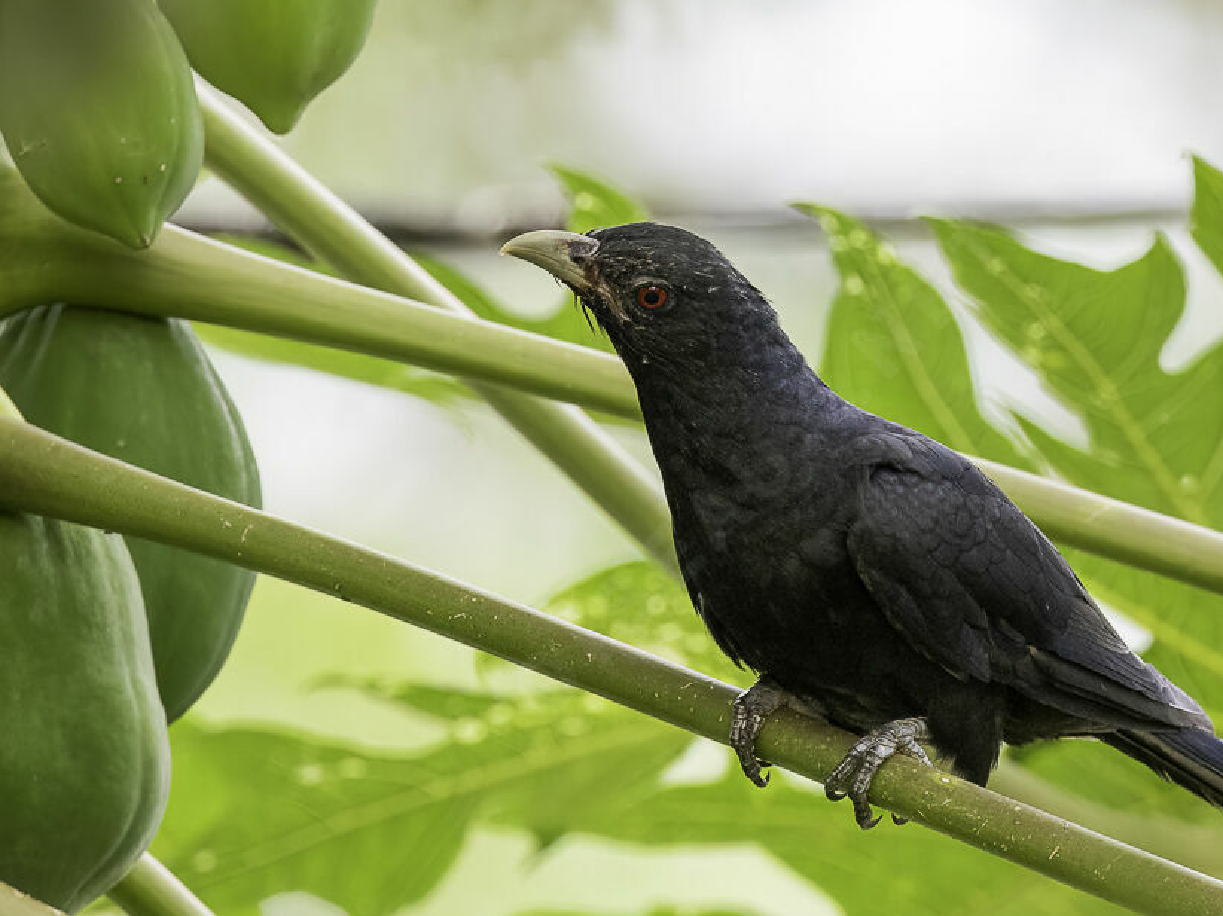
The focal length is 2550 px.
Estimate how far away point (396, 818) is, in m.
1.042
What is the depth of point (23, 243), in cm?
74.4
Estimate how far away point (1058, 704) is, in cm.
90.5
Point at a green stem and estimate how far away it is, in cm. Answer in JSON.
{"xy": [417, 284], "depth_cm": 84.4}
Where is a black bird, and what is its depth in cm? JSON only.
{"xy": [891, 567], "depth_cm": 87.1}
